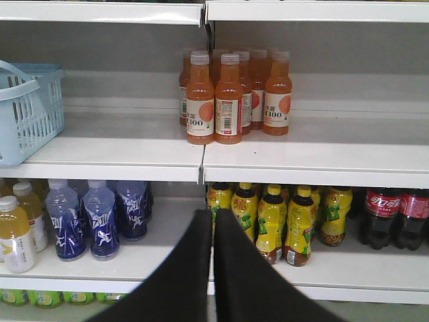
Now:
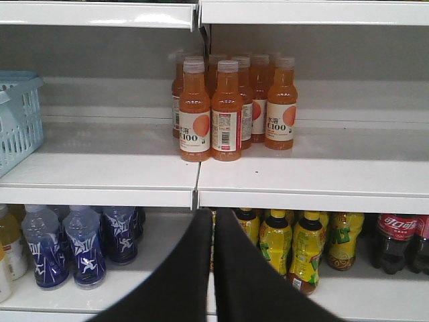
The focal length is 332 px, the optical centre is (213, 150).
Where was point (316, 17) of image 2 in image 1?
[305, 15]
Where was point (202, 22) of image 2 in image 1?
[208, 19]
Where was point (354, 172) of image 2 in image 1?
[342, 153]
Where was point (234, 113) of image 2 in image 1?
[236, 101]
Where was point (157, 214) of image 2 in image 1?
[164, 198]
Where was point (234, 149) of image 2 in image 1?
[235, 133]
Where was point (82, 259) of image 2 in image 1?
[99, 233]
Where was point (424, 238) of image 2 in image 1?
[407, 216]
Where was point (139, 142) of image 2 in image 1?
[150, 129]
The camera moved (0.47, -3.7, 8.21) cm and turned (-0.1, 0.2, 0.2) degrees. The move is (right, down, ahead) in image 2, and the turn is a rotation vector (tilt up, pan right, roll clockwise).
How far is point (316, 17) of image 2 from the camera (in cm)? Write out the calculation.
Same point in image 1: (305, 15)
Lens distortion: small
Corrected for the turn = (305, 15) rotated by (0.1, -0.2, -0.2) degrees = (303, 14)
Disparity in x = 303 − 316 = -13 px
Pixels from centre = 303 − 213 = 90 px
Depth = (focal length × move right − pixels from centre × move ahead) ÷ disparity = (332 × 0.47 − 90 × 8.21) ÷ (-13) = (156.04 − 738.9) ÷ (-13) = -582.86 ÷ (-13) = 44.8 cm
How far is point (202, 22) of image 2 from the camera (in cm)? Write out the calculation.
Same point in image 1: (208, 19)
Lens distortion: small
Corrected for the turn = (208, 19) rotated by (0.1, -0.2, -0.2) degrees = (206, 18)
Disparity in x = 206 − 202 = 4 px, too small to triangulate
Depth ≈ 45.4 cm
